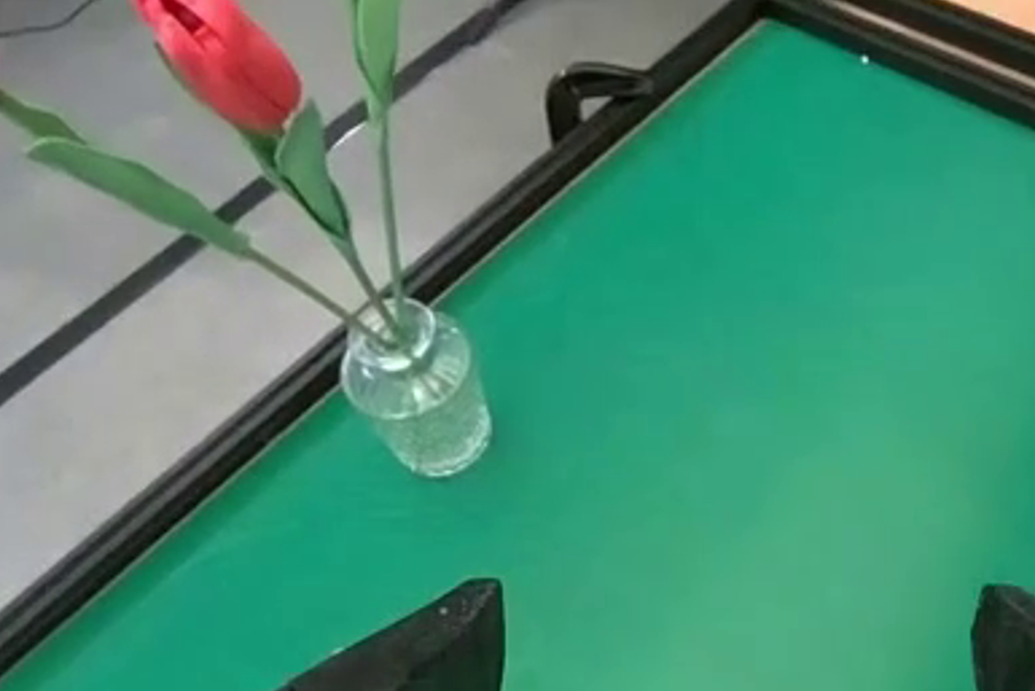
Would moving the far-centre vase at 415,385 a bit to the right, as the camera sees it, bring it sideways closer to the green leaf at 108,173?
no
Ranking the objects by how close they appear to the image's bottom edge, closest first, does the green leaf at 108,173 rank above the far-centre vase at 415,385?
no
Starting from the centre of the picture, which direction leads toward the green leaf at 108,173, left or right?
left
